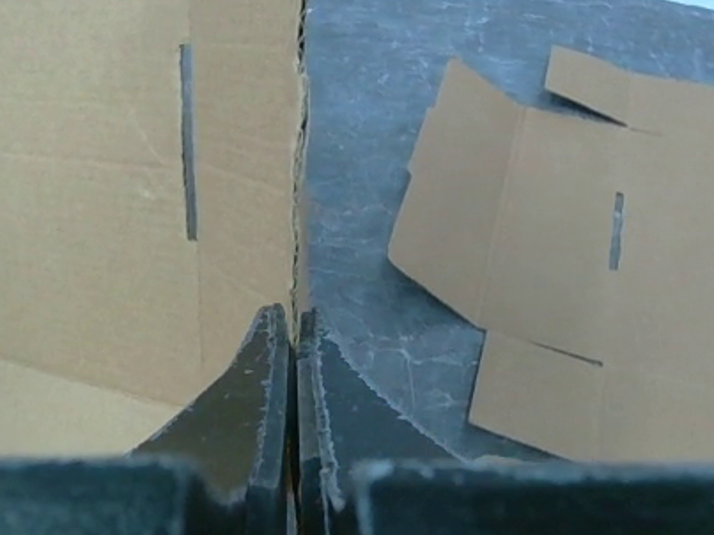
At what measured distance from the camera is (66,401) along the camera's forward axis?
0.902 ft

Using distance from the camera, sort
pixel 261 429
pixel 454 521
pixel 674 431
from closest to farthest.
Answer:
pixel 454 521 → pixel 261 429 → pixel 674 431

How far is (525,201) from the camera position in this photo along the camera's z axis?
0.445m

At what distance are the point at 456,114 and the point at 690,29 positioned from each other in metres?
0.217

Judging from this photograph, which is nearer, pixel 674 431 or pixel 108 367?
pixel 108 367

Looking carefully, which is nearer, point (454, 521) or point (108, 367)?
point (454, 521)

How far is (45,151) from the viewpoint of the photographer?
251 mm

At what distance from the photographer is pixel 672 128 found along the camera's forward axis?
0.492 metres

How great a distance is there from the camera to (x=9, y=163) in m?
0.260

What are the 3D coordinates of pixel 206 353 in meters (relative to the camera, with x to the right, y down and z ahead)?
(-0.048, 0.027, 0.239)

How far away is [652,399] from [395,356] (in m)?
0.120

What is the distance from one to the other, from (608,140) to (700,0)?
21.3 cm

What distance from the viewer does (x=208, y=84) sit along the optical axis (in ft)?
0.678

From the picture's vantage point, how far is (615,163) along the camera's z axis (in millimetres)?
469

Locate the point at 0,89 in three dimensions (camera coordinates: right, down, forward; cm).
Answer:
(-12.2, -6.1, 25.2)

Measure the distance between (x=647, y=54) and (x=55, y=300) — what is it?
0.443 metres

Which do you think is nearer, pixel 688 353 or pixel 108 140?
pixel 108 140

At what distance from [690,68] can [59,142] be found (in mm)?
445

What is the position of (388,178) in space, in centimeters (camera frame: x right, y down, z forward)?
(1.8, -5.3, 45.2)

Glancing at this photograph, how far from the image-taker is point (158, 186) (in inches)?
9.14

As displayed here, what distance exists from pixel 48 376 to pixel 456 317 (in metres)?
0.201

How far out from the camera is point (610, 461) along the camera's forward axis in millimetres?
344

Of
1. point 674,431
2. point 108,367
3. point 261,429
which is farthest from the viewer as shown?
point 674,431
